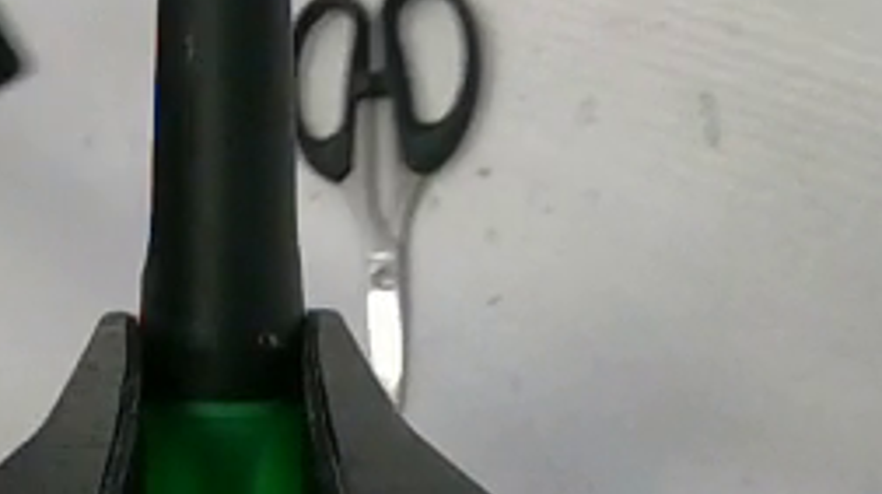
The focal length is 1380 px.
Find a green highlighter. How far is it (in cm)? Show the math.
Position in the image: (222, 292)
Opposite edges: (152, 197), (292, 197)
Span in pixels = 292 − 152 = 140 px
Physical span ≈ 1.4 cm
Distance = focal length × physical span ÷ span in pixels = 1380 × 1.4 ÷ 140 = 13.8 cm
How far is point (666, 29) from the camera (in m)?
0.32
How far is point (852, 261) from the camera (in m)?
0.28
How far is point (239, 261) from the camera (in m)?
0.14
